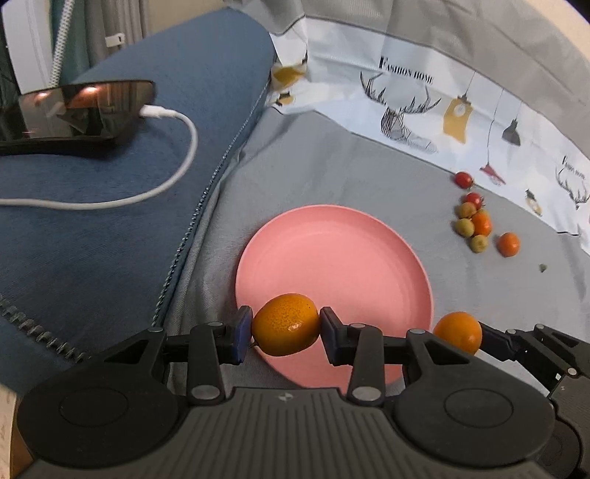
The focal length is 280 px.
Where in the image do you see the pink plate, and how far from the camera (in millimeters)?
[332,258], 288 millimeters

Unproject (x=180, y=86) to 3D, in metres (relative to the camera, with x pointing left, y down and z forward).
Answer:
(0.098, -0.147, 0.206)

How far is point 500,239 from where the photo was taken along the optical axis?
1.146 ft

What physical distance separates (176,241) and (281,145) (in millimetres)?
215

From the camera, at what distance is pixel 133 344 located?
7.9 cm

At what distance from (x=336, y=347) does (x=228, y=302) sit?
0.15 m

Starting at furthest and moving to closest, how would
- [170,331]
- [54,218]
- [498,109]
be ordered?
[498,109], [170,331], [54,218]

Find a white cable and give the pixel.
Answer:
(173, 181)

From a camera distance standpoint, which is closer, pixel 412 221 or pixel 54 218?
pixel 54 218

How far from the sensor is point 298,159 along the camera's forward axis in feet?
1.19

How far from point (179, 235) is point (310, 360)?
0.16m

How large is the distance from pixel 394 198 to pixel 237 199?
0.22 metres

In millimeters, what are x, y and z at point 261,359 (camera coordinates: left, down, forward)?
(22, 96, 220)

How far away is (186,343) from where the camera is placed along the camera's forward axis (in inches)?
3.66

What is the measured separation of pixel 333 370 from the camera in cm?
22.4

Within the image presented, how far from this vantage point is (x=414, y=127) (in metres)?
0.48

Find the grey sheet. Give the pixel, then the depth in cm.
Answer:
(332, 165), 37.7 cm

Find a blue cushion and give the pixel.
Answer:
(92, 229)

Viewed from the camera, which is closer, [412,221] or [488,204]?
[412,221]

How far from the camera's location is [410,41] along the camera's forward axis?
404mm

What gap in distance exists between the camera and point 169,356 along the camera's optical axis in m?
0.09
